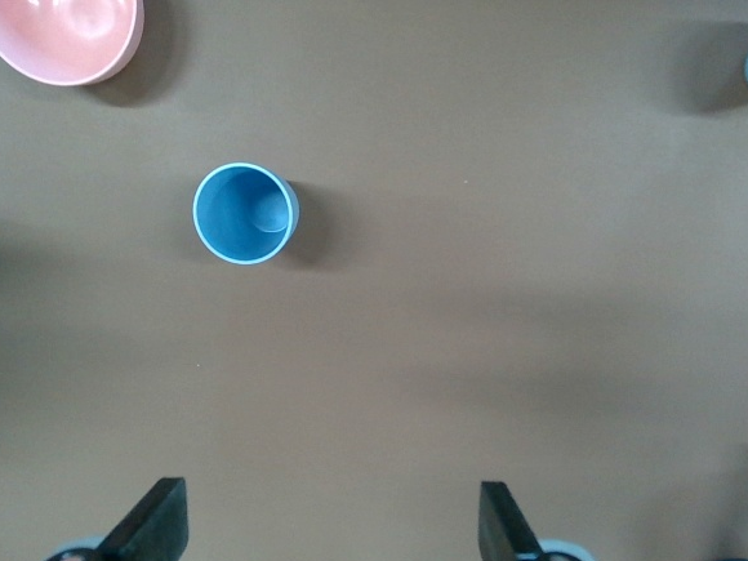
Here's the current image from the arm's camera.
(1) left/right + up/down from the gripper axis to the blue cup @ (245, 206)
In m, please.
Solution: left: 0.108, then up: 0.123
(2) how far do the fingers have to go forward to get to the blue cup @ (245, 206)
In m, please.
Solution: 0.338
